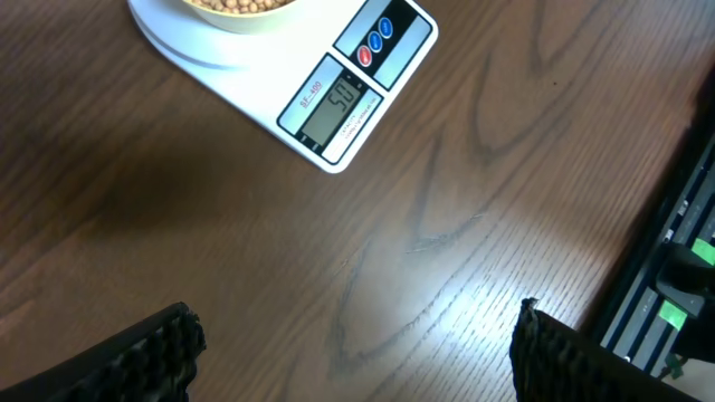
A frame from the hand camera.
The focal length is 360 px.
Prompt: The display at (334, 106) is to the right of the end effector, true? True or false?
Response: False

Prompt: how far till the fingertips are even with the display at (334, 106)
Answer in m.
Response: 0.209 meters

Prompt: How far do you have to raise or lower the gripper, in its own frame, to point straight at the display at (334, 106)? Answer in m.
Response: Up 0.015 meters

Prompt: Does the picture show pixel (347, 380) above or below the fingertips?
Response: Below

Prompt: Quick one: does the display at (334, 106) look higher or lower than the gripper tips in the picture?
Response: Higher

